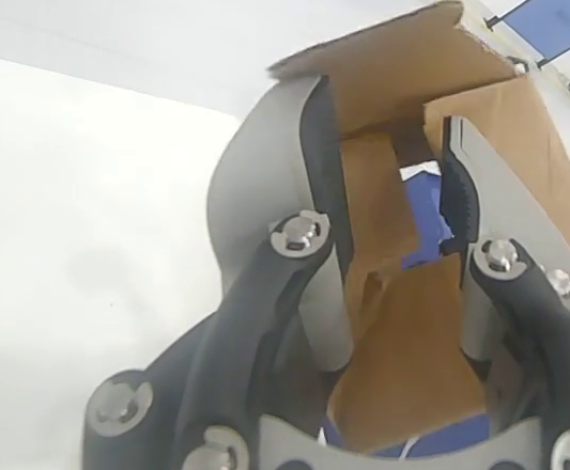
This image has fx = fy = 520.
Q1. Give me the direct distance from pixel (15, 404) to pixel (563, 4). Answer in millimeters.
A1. About 5307 mm

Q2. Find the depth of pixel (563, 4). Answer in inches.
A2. About 168.6 in

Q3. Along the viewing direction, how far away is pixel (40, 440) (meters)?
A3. About 0.478 m

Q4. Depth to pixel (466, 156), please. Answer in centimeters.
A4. About 11.7 cm

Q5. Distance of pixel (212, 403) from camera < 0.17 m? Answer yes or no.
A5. Yes

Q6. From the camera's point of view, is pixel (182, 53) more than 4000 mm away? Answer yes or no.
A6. No

